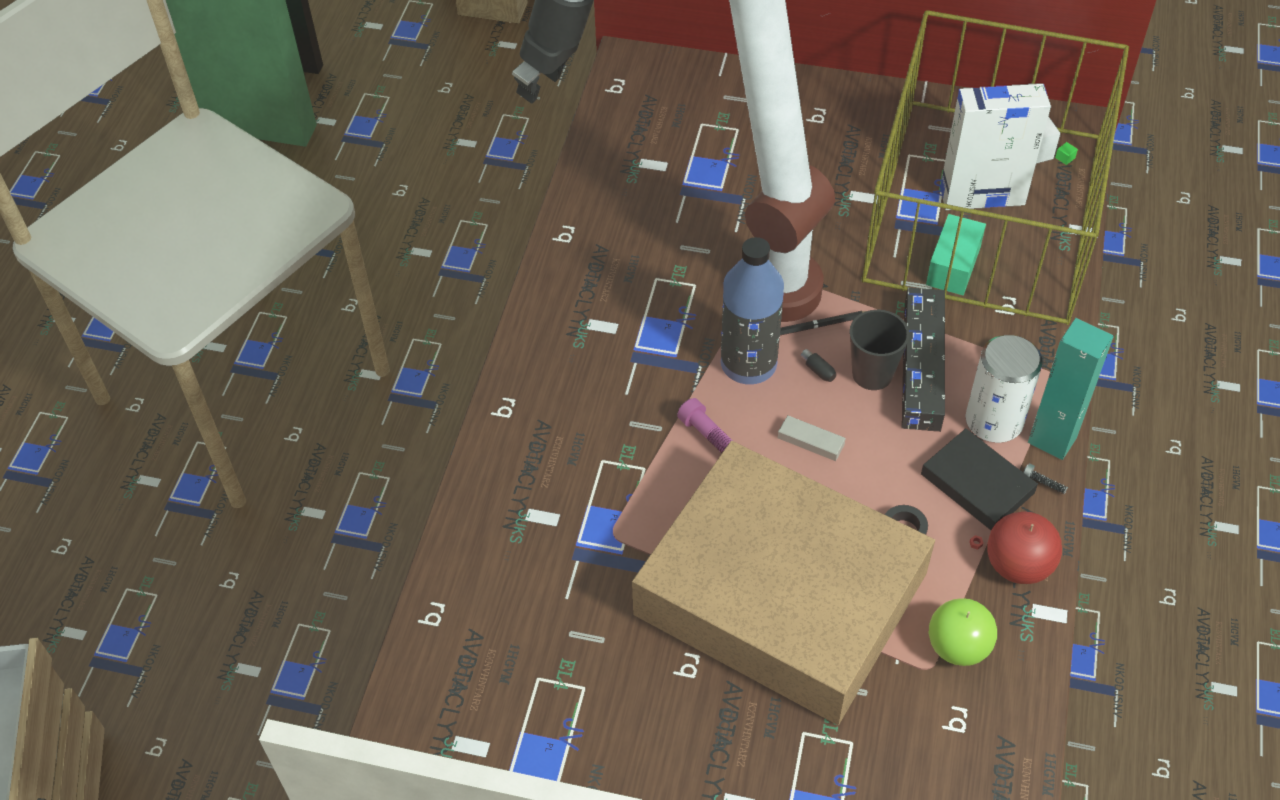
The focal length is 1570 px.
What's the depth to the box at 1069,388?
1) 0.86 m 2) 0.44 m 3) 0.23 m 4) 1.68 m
4) 1.68 m
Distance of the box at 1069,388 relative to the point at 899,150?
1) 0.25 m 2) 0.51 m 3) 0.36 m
2) 0.51 m
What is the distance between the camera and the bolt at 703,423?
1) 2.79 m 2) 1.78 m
2) 1.78 m
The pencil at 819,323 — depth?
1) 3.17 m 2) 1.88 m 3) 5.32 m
2) 1.88 m
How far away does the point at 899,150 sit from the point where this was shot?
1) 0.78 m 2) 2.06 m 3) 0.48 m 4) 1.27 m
2) 2.06 m
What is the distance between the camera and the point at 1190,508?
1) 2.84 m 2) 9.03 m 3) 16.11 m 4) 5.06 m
1) 2.84 m
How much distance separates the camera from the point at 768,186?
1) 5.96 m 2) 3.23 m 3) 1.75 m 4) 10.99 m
3) 1.75 m
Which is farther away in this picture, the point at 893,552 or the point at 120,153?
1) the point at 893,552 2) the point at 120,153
2) the point at 120,153
